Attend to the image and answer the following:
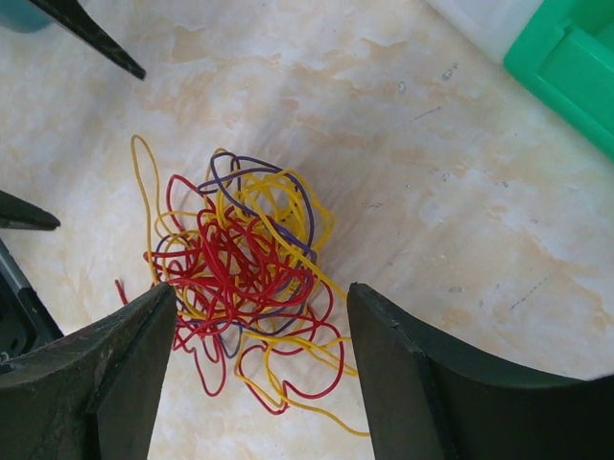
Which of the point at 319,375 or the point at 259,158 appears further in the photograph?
the point at 259,158

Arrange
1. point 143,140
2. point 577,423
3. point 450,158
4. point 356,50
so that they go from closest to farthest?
1. point 577,423
2. point 450,158
3. point 356,50
4. point 143,140

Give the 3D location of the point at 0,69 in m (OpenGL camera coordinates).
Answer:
(-0.312, 0.164, -0.396)

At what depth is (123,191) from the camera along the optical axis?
312 millimetres

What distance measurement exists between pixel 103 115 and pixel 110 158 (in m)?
0.041

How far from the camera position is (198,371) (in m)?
0.268

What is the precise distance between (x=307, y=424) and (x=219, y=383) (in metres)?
0.063

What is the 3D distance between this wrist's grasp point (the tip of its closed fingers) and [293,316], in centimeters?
9.9

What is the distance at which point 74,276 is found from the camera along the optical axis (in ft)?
1.058

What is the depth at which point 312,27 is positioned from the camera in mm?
266

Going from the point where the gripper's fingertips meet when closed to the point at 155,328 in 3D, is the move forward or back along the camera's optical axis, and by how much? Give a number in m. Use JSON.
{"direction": "back", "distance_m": 0.031}

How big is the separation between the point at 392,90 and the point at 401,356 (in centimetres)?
18.6

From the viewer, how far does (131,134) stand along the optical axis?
12.42 inches

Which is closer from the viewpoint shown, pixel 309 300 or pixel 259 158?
pixel 309 300

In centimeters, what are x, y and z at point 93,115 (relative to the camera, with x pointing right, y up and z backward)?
(-18.0, 9.6, -33.5)

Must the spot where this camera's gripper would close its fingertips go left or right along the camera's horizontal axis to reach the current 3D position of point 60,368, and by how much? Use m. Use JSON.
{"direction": "left", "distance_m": 0.028}

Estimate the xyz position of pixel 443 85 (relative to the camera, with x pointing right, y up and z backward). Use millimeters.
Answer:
(74, 78, -231)

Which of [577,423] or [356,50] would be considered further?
[356,50]

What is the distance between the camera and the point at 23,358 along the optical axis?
7.8cm

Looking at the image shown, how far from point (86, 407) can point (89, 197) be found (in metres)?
0.293

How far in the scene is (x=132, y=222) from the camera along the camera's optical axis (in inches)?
11.98

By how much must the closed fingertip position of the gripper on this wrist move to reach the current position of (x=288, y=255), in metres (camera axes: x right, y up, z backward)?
(0.006, 0.008, -0.069)

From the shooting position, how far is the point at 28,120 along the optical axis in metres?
0.369

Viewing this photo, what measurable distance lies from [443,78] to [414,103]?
0.064 ft

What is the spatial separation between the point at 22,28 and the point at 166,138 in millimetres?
210

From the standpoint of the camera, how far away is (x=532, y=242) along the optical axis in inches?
8.13

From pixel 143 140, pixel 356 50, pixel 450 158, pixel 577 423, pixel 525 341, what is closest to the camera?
pixel 577 423
